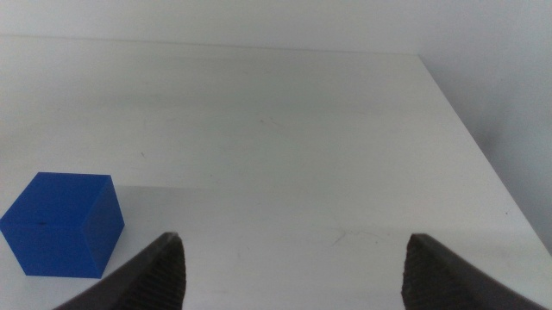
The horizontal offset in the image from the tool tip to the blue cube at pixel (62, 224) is 13.8 centimetres left.
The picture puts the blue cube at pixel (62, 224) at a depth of 24.0 centimetres.
